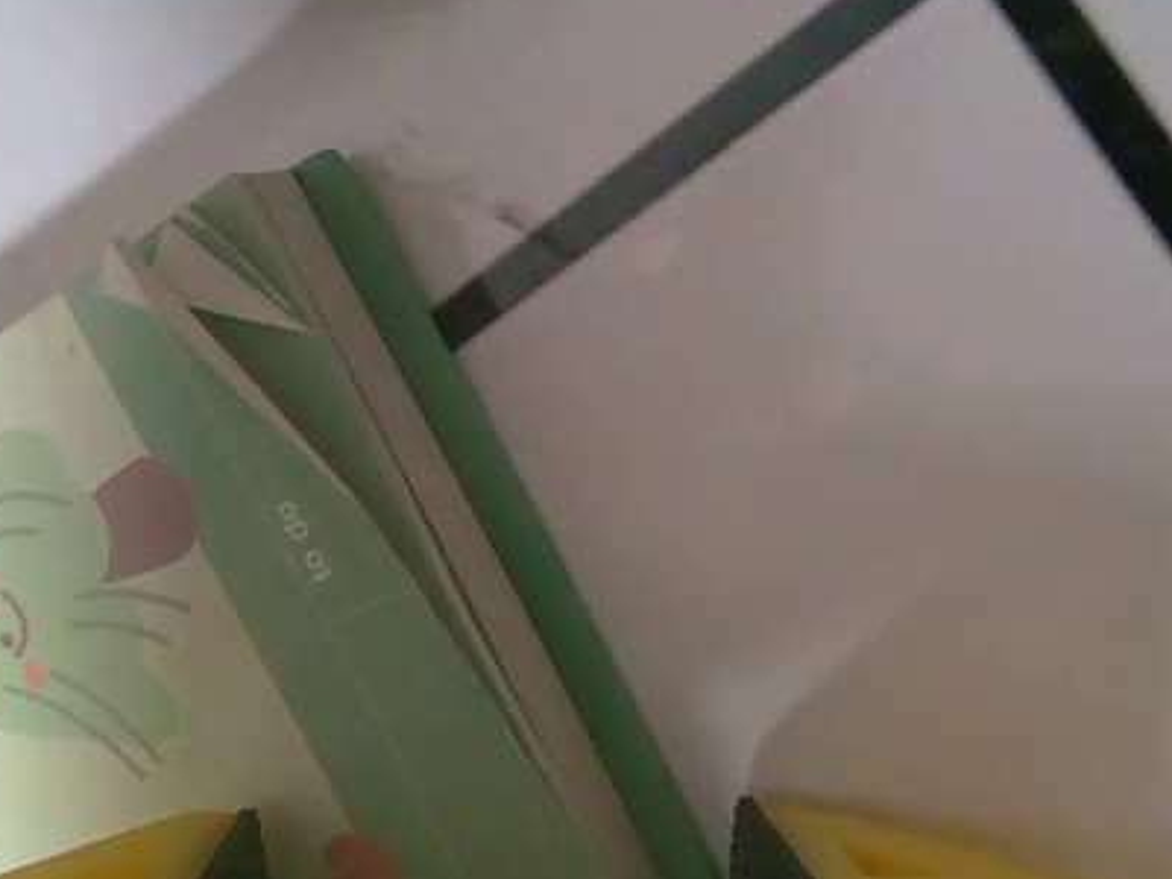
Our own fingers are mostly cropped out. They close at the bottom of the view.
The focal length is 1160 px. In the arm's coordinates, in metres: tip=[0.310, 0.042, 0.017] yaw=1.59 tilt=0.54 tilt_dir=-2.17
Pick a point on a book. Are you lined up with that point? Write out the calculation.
Book: at (200, 546)
Spot straight below the gripper: (496, 870)
Error right in the image ≈ -0.018 m
Error up in the image ≈ 0.027 m
Image right, in the arm's axes = (cos(yaw), sin(yaw)) = (cos(1.59), sin(1.59)) = (-0.019, 1.000)
Image up, in the arm's axes = (-sin(yaw), cos(yaw)) = (-1.000, -0.019)
Move = error right × image right + error up × image up = -0.018 × (-0.019, 1.000) + 0.027 × (-1.000, -0.019) = (-0.027, -0.019) m
Target = tip + move = (0.310, 0.042) + (-0.027, -0.019) = (0.283, 0.023) m
Distance to move = √((-0.027)² + (-0.019)²) = 0.033 m
Lined up (within 0.02 m)? 0.033 ≥ 0.02, so no
